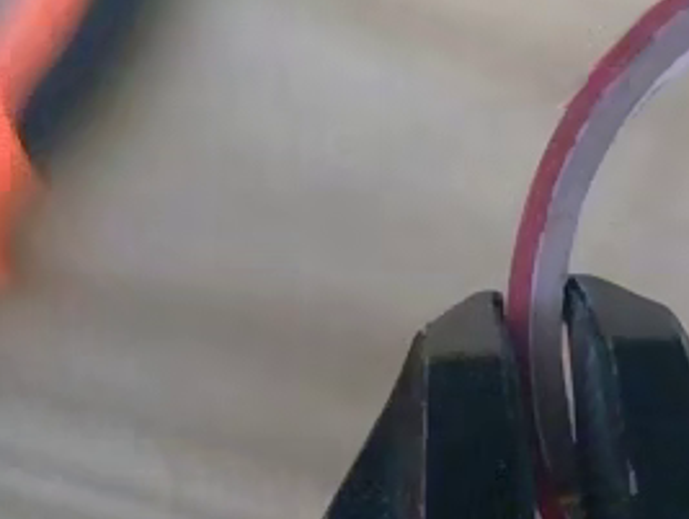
Question: How far away does the point at (x=558, y=249) sit from the point where this was shot? Roughly is fine.
Answer: 9 centimetres

Question: Determine the distance from the point at (x=52, y=60) to the point at (x=1, y=254). Roughly is fine.
Answer: 3 centimetres

Question: Tell me how far into the scene the point at (x=599, y=344) sits, measured from the camera. Roughly is fine.
Answer: 8 centimetres

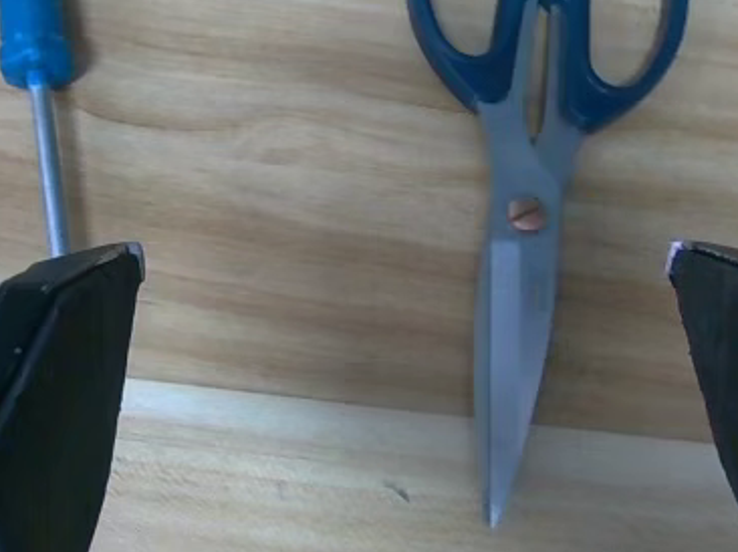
Question: How far away does the point at (x=156, y=244) sit from the point where this was shot? Roughly is fine.
Answer: 19 centimetres

Question: Determine the distance from the point at (x=724, y=172) to the blue-handled scissors seen at (x=523, y=258). Roughly is fine.
Answer: 6 centimetres

Question: Tell me how far into the scene the point at (x=724, y=172) sits, measured from the camera. Roughly is fine.
Answer: 21 centimetres

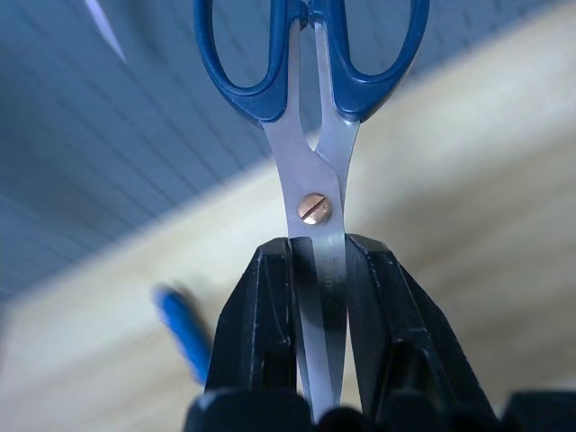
Question: How far away does the point at (x=323, y=224) sit from the point where this was shot? Roughly is fine.
Answer: 10 centimetres

Question: Determine the distance from the point at (x=232, y=228) to the point at (x=402, y=282). Roughly is fine.
Answer: 25 centimetres

Question: Tell me how far into the scene the point at (x=250, y=184) sits, measured from the camera. Roughly is fine.
Answer: 34 centimetres

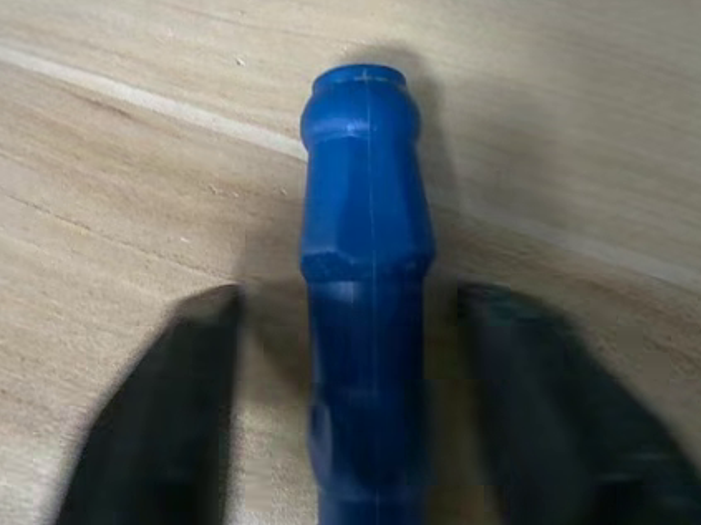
Question: How far away does the small screwdriver seen at (x=365, y=348) sit from the point where this was shot? Roughly is fine.
Answer: 10 centimetres

Question: Determine the distance from the point at (x=171, y=153) to the small screwdriver seen at (x=365, y=348). Roughly is fine.
Answer: 5 centimetres

Question: Tell me how far into the scene the point at (x=403, y=476) sits, measured from the camera. Roughly is fine.
Answer: 10 centimetres

